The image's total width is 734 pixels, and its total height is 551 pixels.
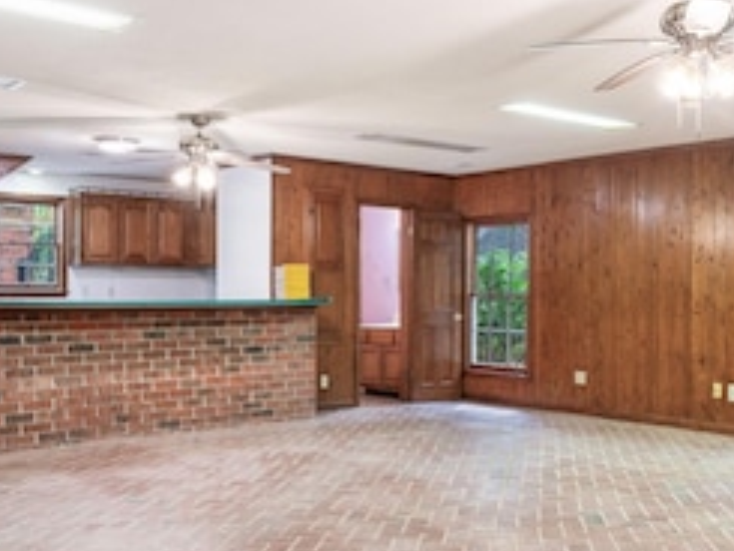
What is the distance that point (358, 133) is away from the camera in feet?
22.5

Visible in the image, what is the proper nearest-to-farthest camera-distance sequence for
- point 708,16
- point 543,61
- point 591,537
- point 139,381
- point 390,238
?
point 708,16, point 591,537, point 543,61, point 139,381, point 390,238

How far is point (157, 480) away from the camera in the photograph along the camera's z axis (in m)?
5.10

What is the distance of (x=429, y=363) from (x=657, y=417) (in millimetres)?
2636

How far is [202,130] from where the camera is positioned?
262 inches

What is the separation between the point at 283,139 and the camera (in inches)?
286

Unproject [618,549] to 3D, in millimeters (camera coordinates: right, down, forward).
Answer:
(1139, 1228, 3545)

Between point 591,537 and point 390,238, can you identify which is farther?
point 390,238

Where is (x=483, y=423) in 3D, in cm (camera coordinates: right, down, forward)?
(107, 131, 719)

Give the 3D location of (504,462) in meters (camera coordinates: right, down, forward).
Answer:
(0.96, 1.27, 5.49)

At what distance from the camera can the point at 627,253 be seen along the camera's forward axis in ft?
24.0

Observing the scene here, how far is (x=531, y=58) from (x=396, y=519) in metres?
2.54

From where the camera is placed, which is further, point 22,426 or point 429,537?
point 22,426

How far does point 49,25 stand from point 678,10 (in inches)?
116

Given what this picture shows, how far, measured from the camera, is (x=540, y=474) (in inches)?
201

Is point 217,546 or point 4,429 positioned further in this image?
point 4,429

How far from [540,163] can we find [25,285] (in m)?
5.60

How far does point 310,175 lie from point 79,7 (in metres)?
4.38

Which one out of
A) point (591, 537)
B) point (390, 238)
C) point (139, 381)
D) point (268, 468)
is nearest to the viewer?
point (591, 537)

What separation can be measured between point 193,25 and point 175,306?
10.0ft

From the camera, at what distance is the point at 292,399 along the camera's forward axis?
7.41 metres

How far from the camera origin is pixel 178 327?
6913mm

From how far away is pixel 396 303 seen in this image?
33.4 feet
